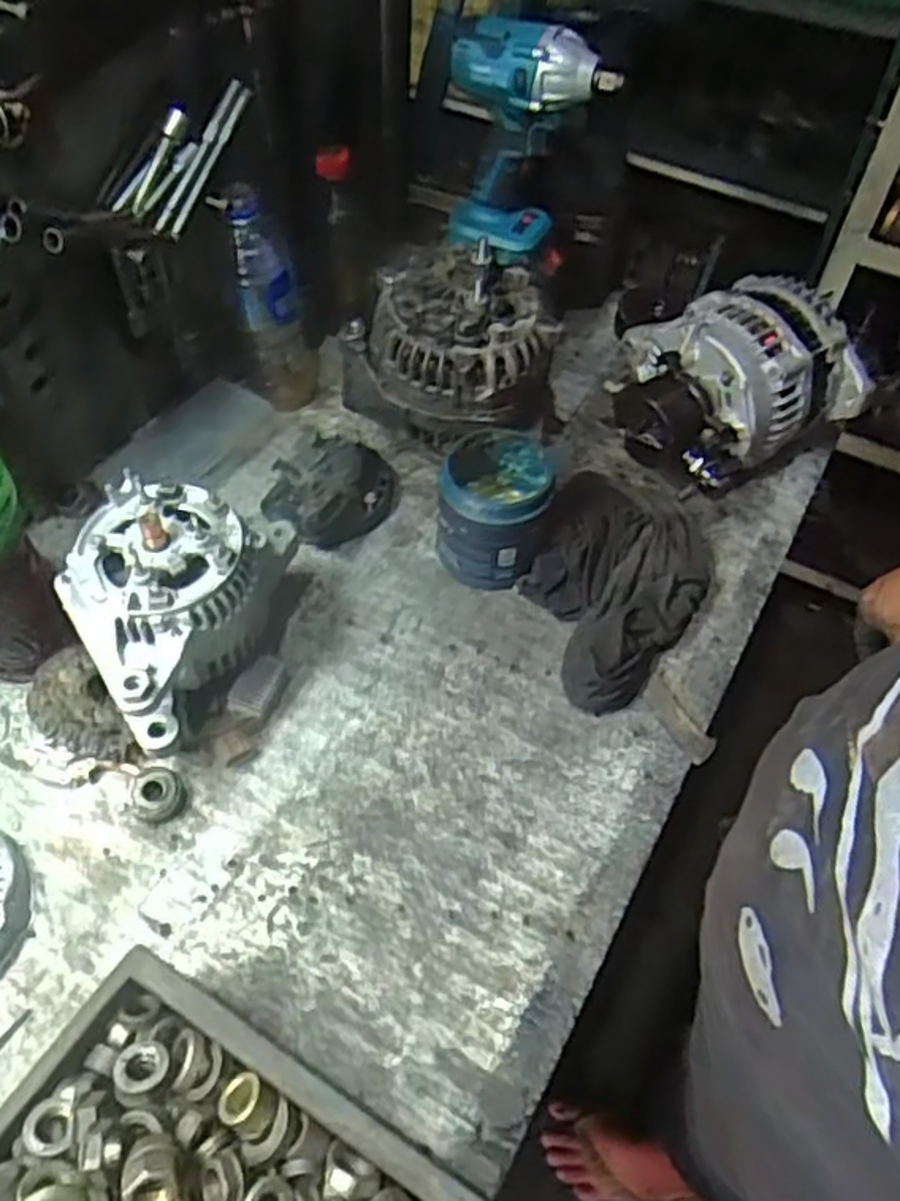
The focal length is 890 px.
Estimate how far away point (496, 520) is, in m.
0.690
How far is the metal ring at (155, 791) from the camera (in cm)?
62.1
